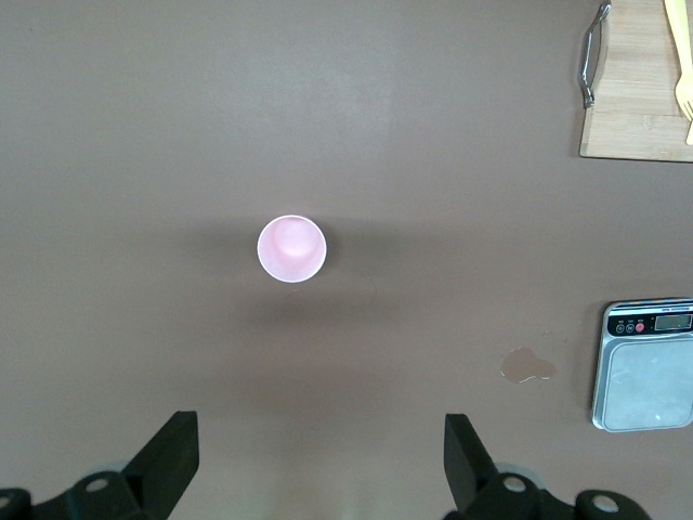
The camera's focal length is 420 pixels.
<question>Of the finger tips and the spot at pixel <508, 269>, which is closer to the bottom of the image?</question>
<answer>the finger tips</answer>
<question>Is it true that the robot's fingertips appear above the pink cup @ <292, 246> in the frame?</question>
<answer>no</answer>
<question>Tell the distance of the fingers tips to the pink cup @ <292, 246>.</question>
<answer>394 mm</answer>
